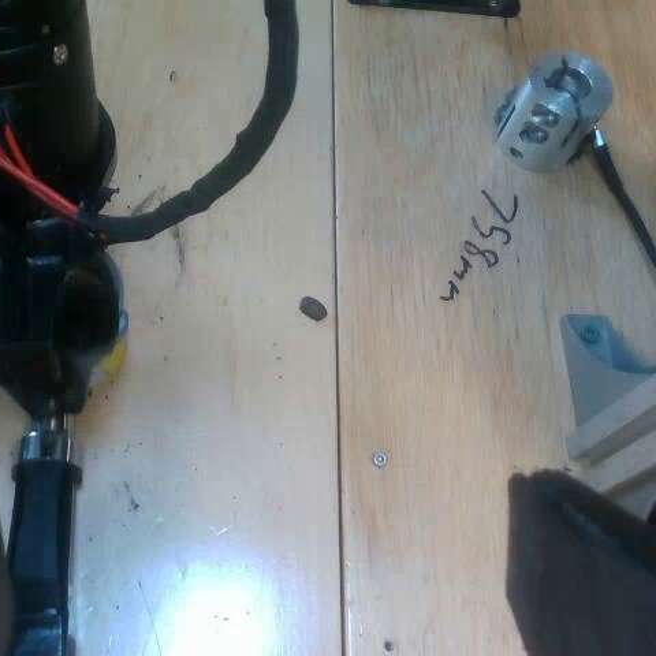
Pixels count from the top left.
[INFO] width of the grey metal cylinder at (544, 119) in scene (cm): 3.8
[INFO] nearest pick (the grey metal cylinder at (544, 119), the dark handle at (41, 533)): dark handle
[INFO] dist the dark handle at (41, 533) to the grey metal cylinder at (544, 119) (cm): 28.8
